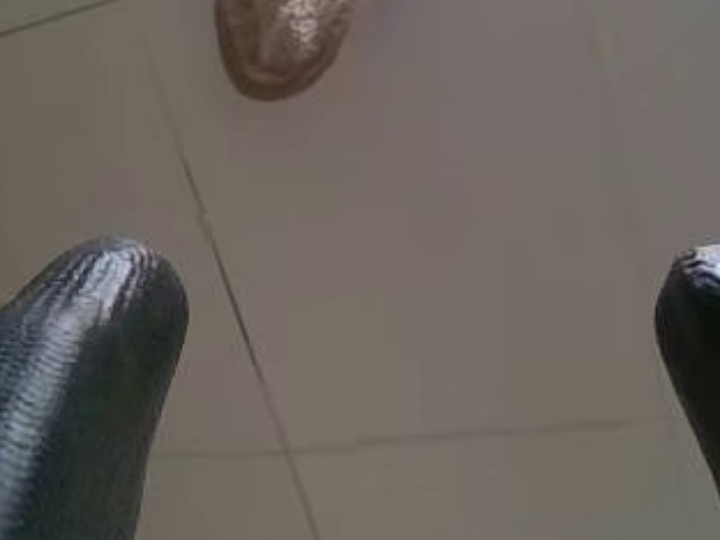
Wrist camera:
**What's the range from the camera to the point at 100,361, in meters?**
About 0.079 m from the camera.

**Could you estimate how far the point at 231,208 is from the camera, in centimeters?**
Roughly 46.0 cm from the viewpoint.

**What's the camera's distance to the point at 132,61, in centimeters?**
Around 44.0 cm.

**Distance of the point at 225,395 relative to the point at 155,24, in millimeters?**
202 mm

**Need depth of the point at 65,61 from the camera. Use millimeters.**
About 453 mm from the camera.

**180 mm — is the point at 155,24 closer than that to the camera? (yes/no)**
No

